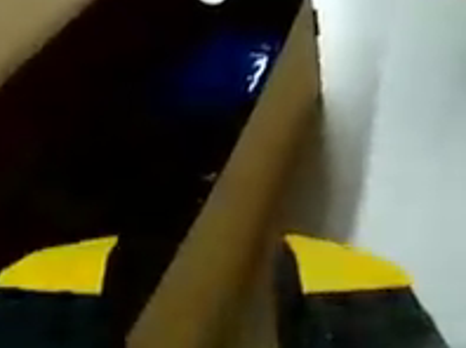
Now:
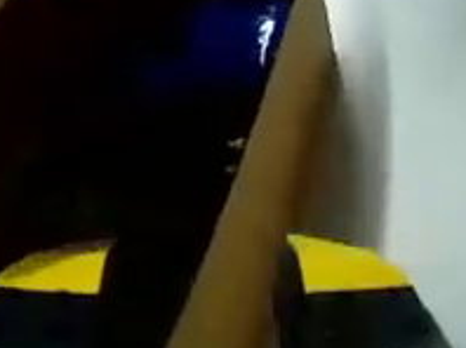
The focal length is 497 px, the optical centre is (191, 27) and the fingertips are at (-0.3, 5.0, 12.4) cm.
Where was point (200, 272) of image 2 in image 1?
[159, 292]
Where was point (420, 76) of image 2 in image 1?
[403, 122]
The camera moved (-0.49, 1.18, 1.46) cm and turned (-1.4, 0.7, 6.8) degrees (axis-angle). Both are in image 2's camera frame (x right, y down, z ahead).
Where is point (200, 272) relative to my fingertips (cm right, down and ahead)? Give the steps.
In image 1: (159, 292)
Lens distortion: too large to triangulate
Depth ≈ 13.9 cm
Right of the camera ≈ 0.3 cm
Down from the camera ≈ 7.5 cm
From the fingertips = (right, down, depth) - fingertips = (0.3, 7.5, 13.9) - (-0.3, 5.0, 12.4) = (0.6, 2.5, 1.5) cm
Between the fingers? no
